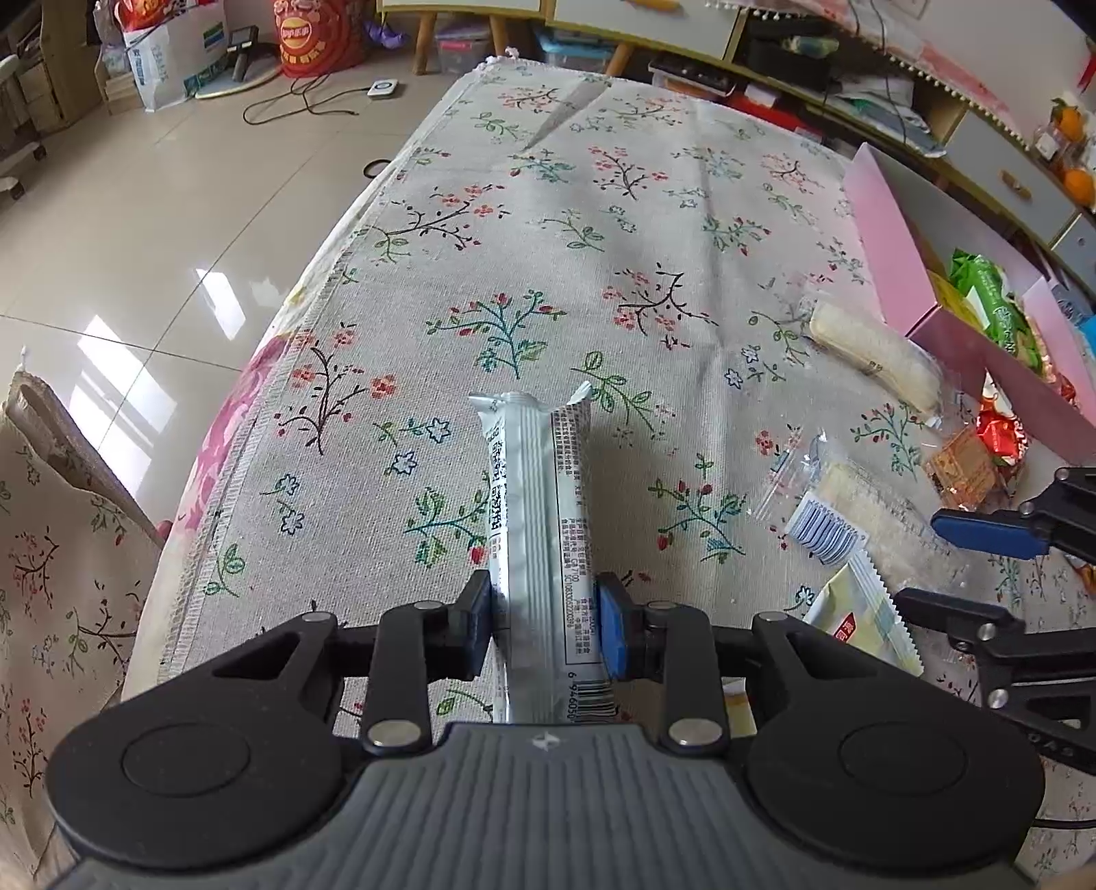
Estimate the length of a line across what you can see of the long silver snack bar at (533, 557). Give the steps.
Actual size ≈ 2.9 cm
Edges: (487, 562), (591, 553)
Size in pixels = √((591 − 487)² + (562 − 553)²) = 104 px
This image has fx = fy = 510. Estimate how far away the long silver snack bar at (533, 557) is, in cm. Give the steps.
Depth = focal length × actual size ÷ size in pixels = 510 × 2.9 ÷ 104 = 14.2 cm
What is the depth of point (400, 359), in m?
0.20
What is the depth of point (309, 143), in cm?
78.3
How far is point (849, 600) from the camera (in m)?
0.17
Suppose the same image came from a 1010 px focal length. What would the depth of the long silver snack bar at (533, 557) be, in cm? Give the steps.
Depth = focal length × actual size ÷ size in pixels = 1010 × 2.9 ÷ 104 = 28.2 cm
